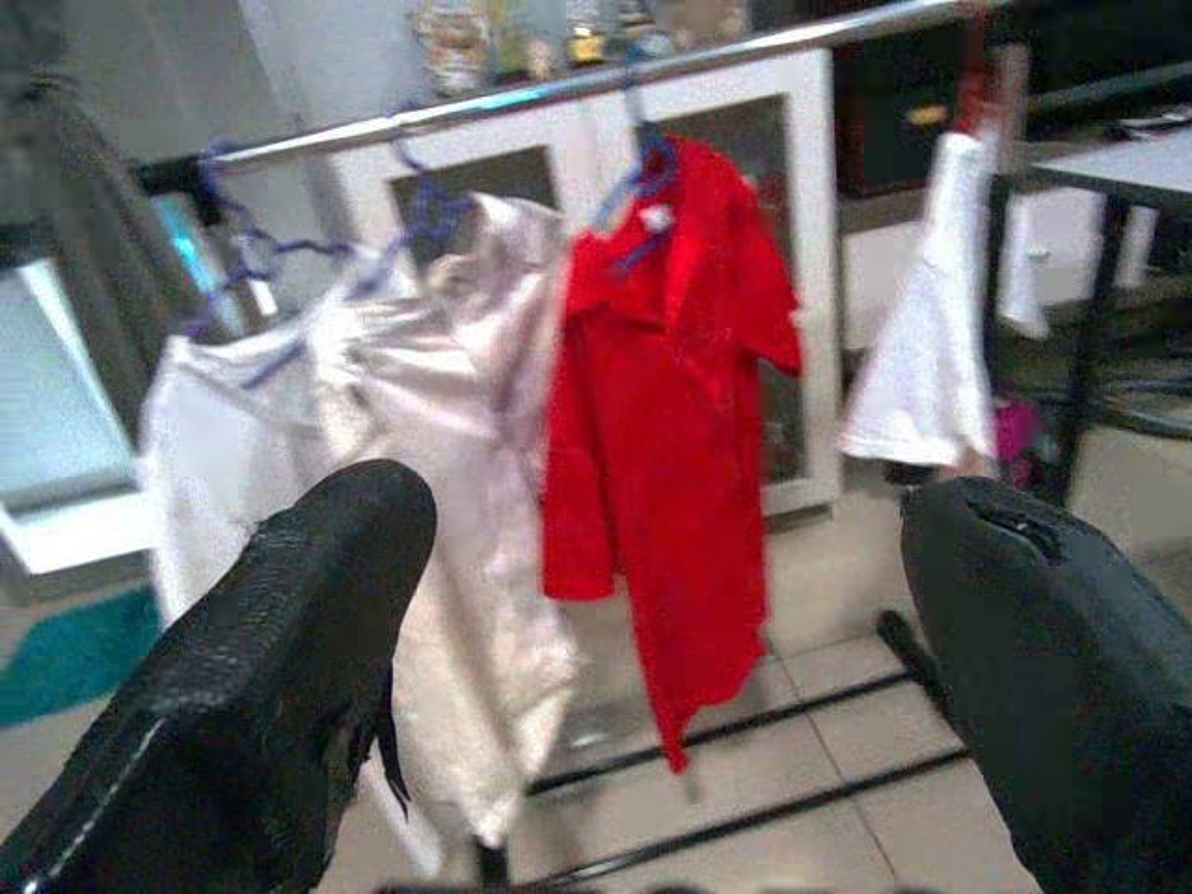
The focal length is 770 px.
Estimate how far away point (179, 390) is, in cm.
53.3
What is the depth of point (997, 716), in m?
0.08
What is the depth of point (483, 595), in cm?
71.7
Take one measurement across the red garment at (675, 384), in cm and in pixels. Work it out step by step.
Real span ≈ 49.7 cm
Edge pixels: (640, 654), (706, 148)
Span in the image = √((706 − 640)² + (654 − 148)²) = 510 px
